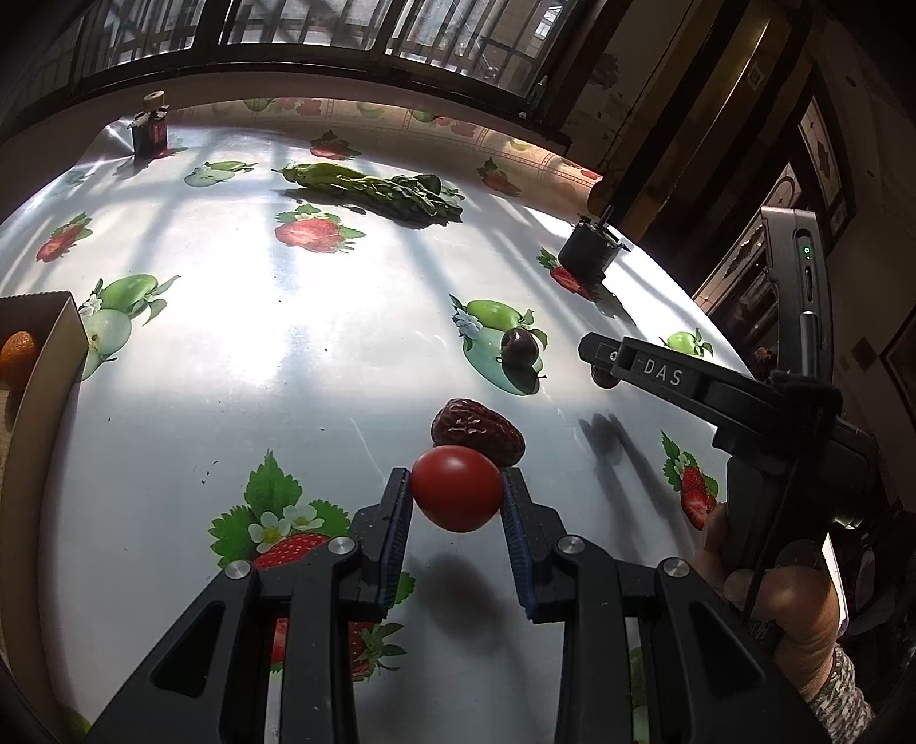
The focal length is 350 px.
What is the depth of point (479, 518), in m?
0.108
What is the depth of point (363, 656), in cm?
9.7
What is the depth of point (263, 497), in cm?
12.1
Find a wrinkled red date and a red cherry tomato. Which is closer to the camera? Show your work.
Wrinkled red date: pixel (465, 422), depth ~ 15.4 cm
Red cherry tomato: pixel (456, 486), depth ~ 10.6 cm
Compare the depths: 10.6 < 15.4
Answer: red cherry tomato
